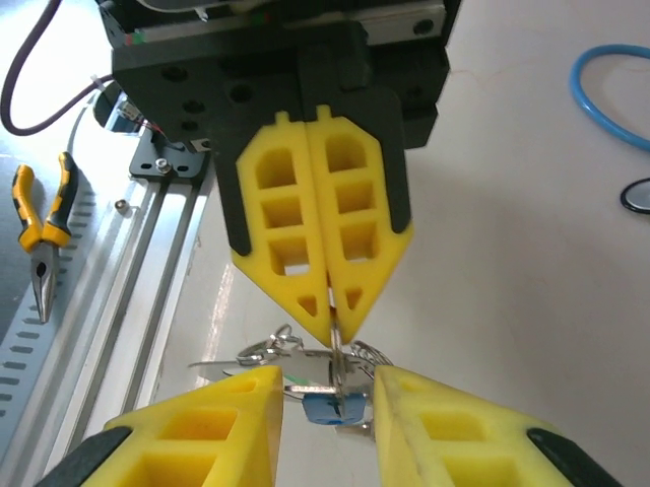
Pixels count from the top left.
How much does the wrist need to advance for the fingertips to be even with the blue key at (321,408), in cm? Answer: ~1.9 centimetres
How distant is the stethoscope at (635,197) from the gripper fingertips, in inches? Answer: ~13.8 inches
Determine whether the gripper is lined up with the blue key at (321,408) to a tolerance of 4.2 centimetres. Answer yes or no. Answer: Yes
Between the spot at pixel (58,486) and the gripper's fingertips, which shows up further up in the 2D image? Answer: The gripper's fingertips
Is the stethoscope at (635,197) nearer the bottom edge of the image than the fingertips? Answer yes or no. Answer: No
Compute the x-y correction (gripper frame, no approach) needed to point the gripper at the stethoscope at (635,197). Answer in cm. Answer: Right by 25.2 centimetres; down by 3.9 centimetres
